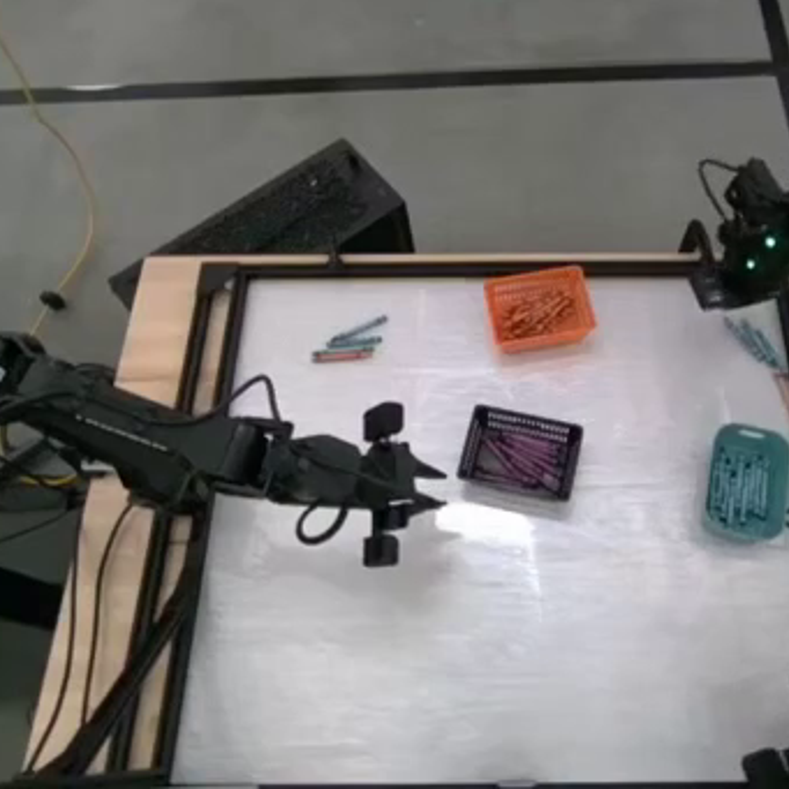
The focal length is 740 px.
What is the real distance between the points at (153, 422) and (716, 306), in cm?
70.9
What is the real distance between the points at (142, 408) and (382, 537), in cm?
27.7
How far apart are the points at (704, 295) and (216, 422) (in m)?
0.64
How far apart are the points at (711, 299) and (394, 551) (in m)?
0.54
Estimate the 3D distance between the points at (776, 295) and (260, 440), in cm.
72.6
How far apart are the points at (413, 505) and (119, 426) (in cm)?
31.6
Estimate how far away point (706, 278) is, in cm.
101.4
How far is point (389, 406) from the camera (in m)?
0.84
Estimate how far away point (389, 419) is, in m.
0.84
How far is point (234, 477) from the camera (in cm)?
72.9
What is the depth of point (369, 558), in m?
0.81
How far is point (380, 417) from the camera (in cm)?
84.2
